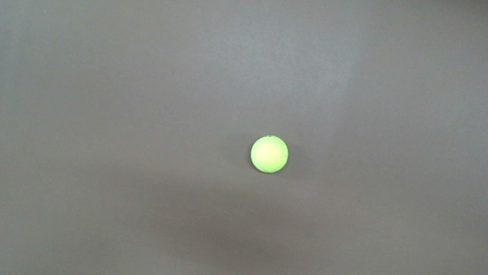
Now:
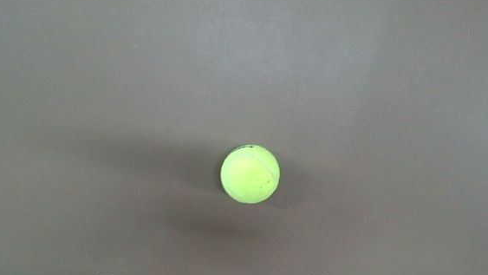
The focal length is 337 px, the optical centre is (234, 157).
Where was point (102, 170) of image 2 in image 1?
[174, 152]
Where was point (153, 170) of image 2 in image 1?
[206, 152]
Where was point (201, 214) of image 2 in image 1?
[237, 182]
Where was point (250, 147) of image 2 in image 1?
[269, 136]
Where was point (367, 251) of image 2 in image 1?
[349, 209]
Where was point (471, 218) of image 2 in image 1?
[421, 186]
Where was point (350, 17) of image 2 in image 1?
[332, 54]
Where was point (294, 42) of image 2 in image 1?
[296, 71]
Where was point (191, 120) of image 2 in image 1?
[231, 120]
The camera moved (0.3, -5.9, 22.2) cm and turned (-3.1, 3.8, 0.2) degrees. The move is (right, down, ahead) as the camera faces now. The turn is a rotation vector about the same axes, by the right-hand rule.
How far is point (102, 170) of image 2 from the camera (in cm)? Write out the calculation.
Same point in image 1: (174, 152)
Lens distortion: small
With the camera's turn undone = (174, 152) rotated by (3.1, -3.8, -0.2) degrees = (150, 134)
Shift in x = 150 - 102 = 48 px
Pixels from centre = 150 - 234 = -84 px
Depth = (focal length · move right - pixels from centre · move ahead) / shift = (337 · 0.3 - (-84) · 22.2) / 48 = (101.1 - (-1864.8)) / 48 = 1965.9 / 48 = 41.0 cm
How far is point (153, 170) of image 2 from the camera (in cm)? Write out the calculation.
Same point in image 1: (206, 152)
Lens distortion: small
With the camera's turn undone = (206, 152) rotated by (3.1, -3.8, -0.2) degrees = (183, 134)
Shift in y = 134 - 170 = -36 px
Pixels from centre = 134 - 157 = -23 px
Depth = (focal length · move down - pixels from centre · move ahead) / shift = (337 · (-5.9) - (-23) · 22.2) / (-36) = (-1988.3 - (-510.6)) / (-36) = -1477.7 / (-36) = 41.0 cm
